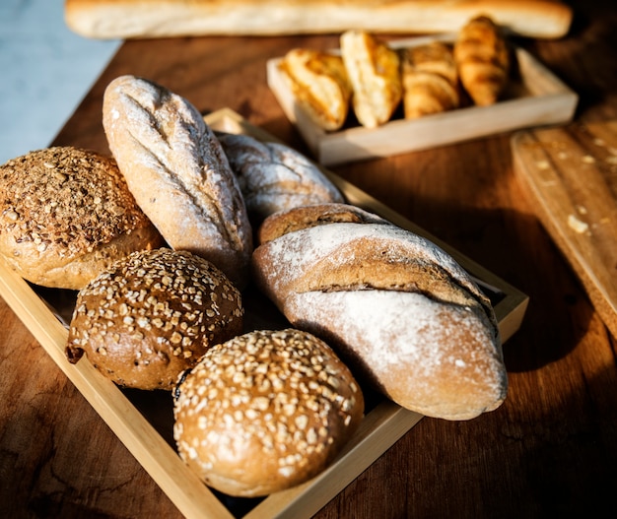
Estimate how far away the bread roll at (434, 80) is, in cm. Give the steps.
Edge pixels: (431, 43), (431, 114)
Actual size: about 7.3 cm
Size in the image = 114 - 43 = 71 px
Focal length: about 680 px
Distance from the camera = focal length * actual size / size in the image = 680 * 7.3 / 71 = 69.9 cm
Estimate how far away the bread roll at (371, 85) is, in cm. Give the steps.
Edge pixels: (362, 31), (383, 124)
Actual size: about 9.6 cm
Size in the image = sqrt((383 - 362)^2 + (124 - 31)^2) = 95 px
Distance from the camera = focal length * actual size / size in the image = 680 * 9.6 / 95 = 68.7 cm
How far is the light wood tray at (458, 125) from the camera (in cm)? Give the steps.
Edge pixels: (283, 110), (578, 96)
Actual size: about 30.0 cm
Size in the image = sqrt((578 - 283)^2 + (110 - 96)^2) = 295 px
Distance from the camera = focal length * actual size / size in the image = 680 * 30.0 / 295 = 69.2 cm
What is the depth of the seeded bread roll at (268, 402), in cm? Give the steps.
Edge pixels: (173, 412), (363, 412)
Actual size: about 10.3 cm
Size in the image = 363 - 173 = 190 px
Distance from the camera = focal length * actual size / size in the image = 680 * 10.3 / 190 = 36.9 cm
